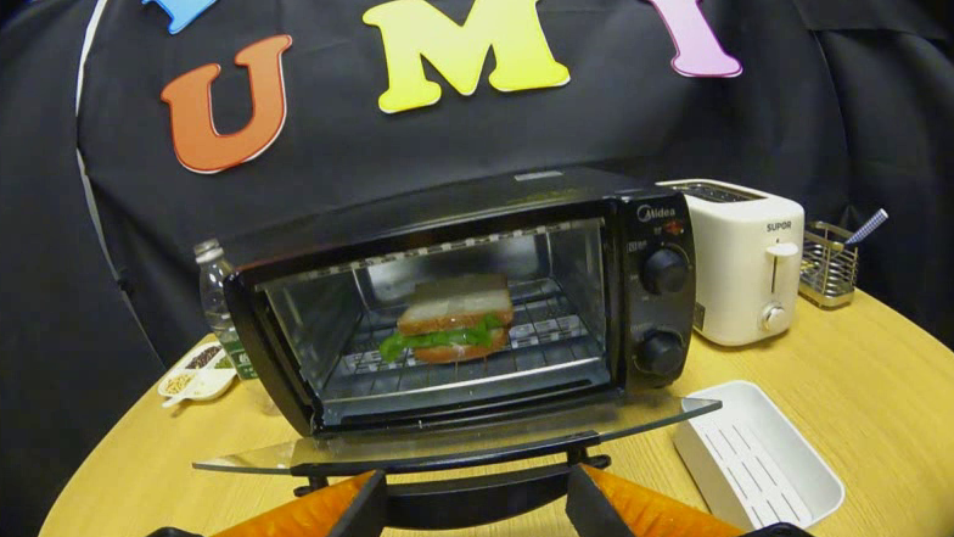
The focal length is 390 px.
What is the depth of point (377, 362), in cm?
35.9
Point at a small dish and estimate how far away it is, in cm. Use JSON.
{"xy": [196, 370], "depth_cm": 47.1}
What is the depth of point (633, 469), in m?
0.250
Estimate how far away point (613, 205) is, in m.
0.227
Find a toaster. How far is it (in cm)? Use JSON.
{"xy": [745, 259], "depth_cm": 28.8}
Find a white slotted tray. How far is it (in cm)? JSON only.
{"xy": [763, 454], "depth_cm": 20.2}
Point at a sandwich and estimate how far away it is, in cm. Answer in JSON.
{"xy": [454, 320], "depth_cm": 32.9}
